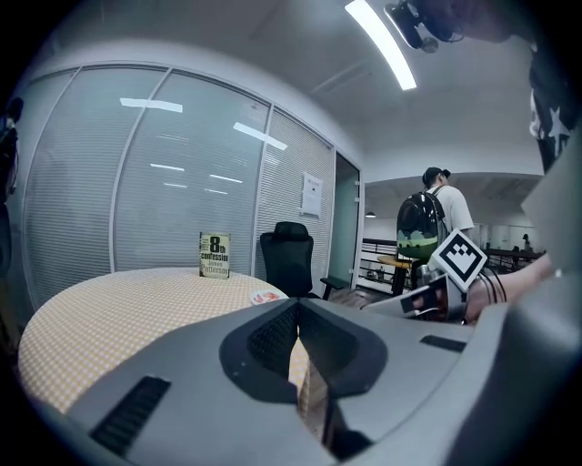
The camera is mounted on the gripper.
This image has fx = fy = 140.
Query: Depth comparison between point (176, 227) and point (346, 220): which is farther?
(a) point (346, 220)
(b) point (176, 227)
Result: (a) point (346, 220)
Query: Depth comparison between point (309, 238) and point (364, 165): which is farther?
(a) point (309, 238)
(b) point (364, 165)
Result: (b) point (364, 165)
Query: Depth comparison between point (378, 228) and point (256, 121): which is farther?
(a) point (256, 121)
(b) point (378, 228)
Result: (b) point (378, 228)
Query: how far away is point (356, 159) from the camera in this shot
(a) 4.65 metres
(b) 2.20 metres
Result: (b) 2.20 metres
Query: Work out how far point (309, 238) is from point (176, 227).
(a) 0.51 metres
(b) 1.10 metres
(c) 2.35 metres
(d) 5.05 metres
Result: (b) 1.10 metres
